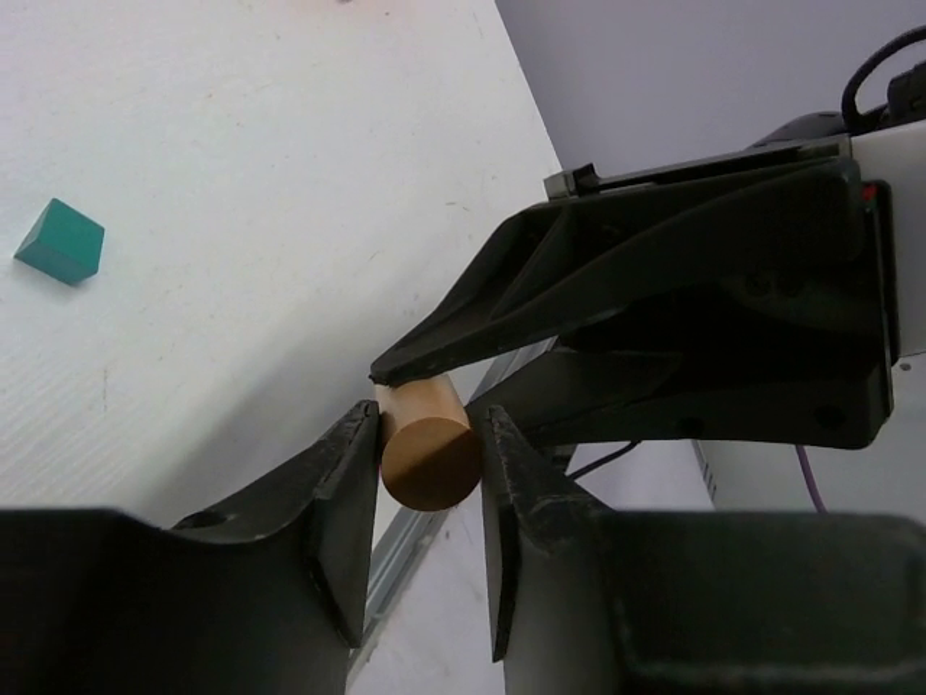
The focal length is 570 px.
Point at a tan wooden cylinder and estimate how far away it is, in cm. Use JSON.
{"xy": [431, 452], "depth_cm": 13.1}
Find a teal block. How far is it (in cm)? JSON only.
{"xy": [62, 246], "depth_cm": 24.7}
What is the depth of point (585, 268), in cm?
14.5
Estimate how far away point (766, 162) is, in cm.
14.7
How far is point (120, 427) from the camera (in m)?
0.280
